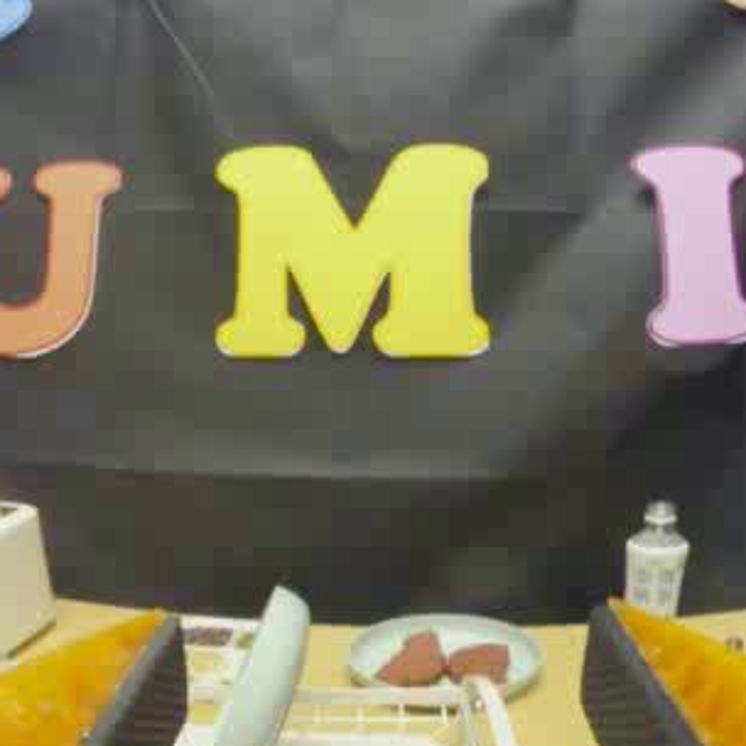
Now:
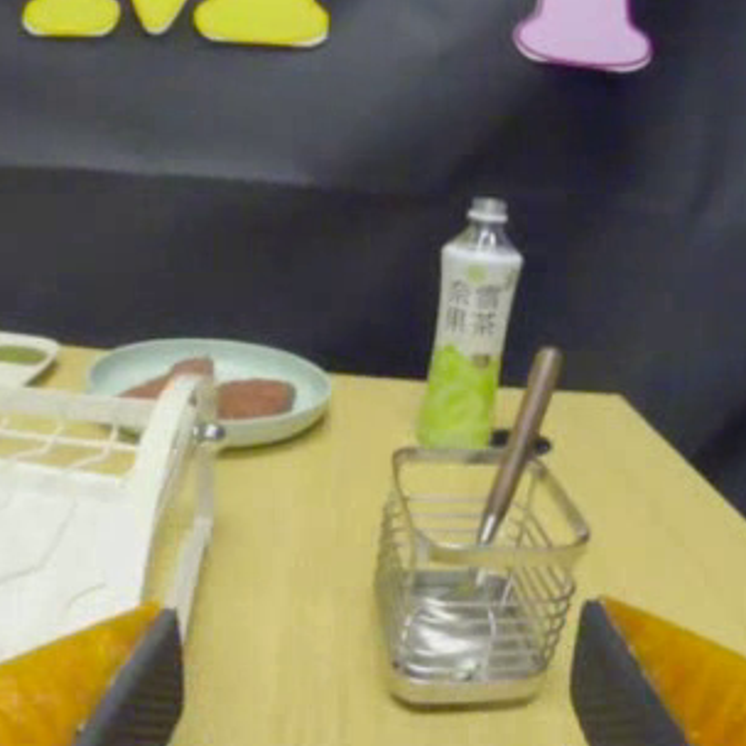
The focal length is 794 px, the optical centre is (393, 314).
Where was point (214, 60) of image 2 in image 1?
[394, 372]
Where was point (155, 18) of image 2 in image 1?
[338, 338]
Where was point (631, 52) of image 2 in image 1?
[745, 324]
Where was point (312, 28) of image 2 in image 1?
[476, 338]
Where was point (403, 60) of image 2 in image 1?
[556, 358]
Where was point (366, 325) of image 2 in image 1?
[543, 582]
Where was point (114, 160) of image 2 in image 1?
[322, 462]
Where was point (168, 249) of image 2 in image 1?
[378, 533]
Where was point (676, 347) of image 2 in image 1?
out of view
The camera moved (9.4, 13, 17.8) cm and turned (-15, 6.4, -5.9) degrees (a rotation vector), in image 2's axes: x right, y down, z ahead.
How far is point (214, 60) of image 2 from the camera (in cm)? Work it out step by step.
Match in image 1: (394, 372)
Lens distortion: too large to triangulate
Depth ≈ 79.6 cm
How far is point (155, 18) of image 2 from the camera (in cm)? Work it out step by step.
Match in image 1: (338, 338)
Lens distortion: too large to triangulate
Depth ≈ 77.8 cm
